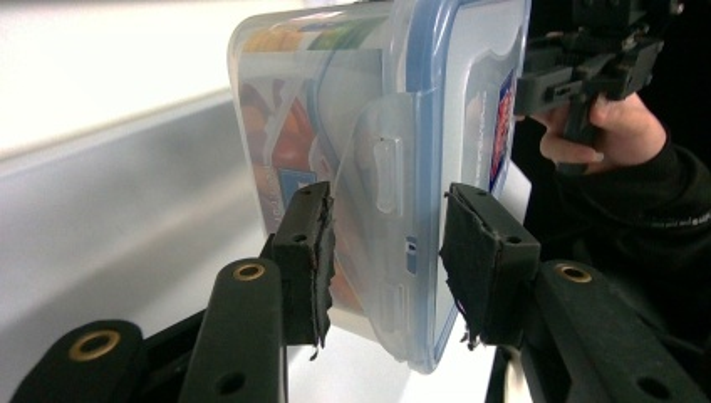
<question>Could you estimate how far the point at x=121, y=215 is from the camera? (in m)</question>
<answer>0.177 m</answer>
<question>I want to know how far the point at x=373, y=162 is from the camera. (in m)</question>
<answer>0.098 m</answer>
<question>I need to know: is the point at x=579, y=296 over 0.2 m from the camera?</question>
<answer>No</answer>
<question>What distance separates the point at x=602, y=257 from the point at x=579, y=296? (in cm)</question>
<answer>43.2 cm</answer>
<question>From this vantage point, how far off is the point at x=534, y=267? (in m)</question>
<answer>0.075 m</answer>
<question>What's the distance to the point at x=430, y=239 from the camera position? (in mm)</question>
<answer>99 mm</answer>
